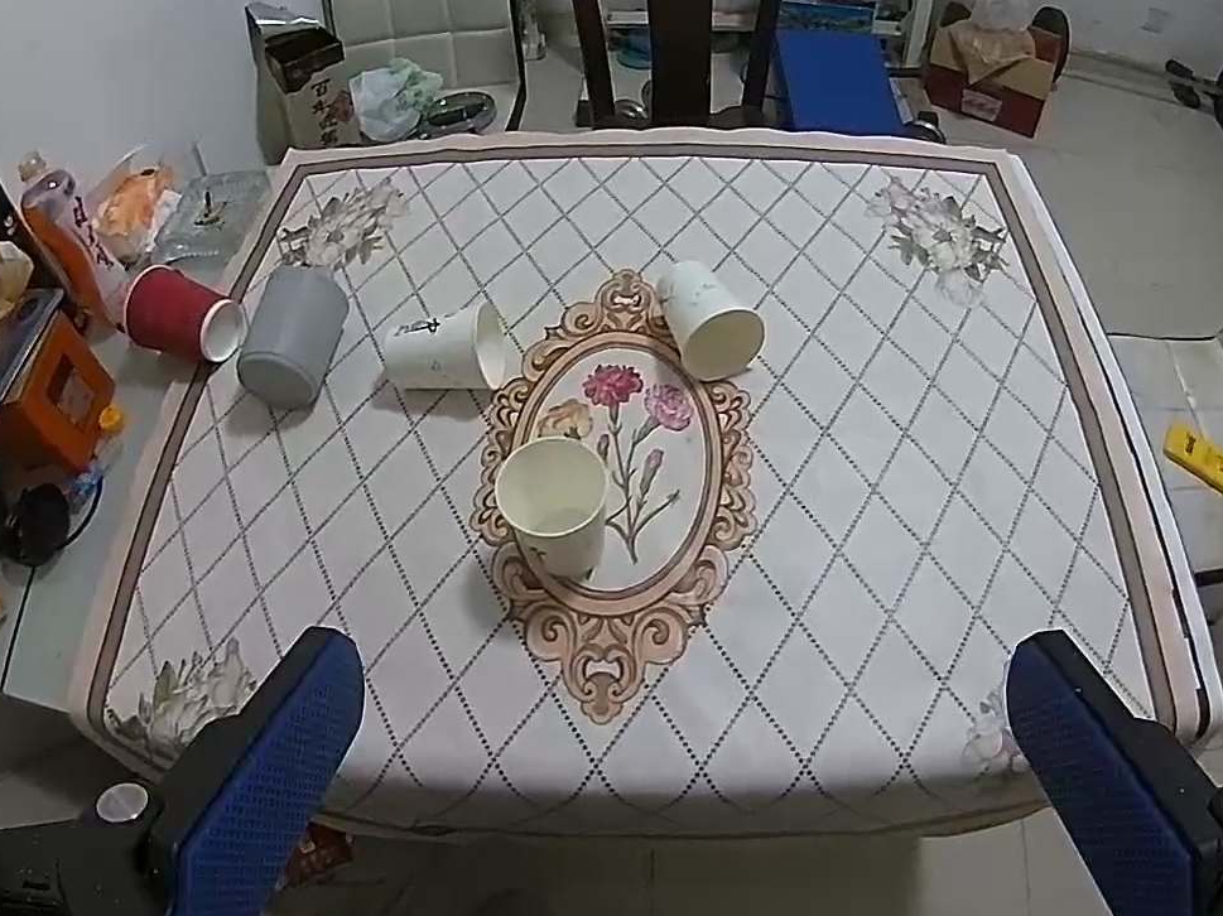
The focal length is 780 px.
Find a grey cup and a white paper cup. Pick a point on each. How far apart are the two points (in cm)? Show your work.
Grey cup: at (293, 338), depth ≈ 59.7 cm
White paper cup: at (552, 481), depth ≈ 50.6 cm
Difference in the image plane ≈ 26.5 cm
Depth difference = 59.7 - 50.6 = 9.1 cm
Distance = √(difference in the image plane² + depth difference²) = √(26.5² + 9.1²) = 28.0 cm
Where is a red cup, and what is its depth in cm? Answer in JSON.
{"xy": [181, 316], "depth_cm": 62.2}
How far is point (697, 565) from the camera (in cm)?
55.6
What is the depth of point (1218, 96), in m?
2.32
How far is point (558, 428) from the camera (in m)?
0.63
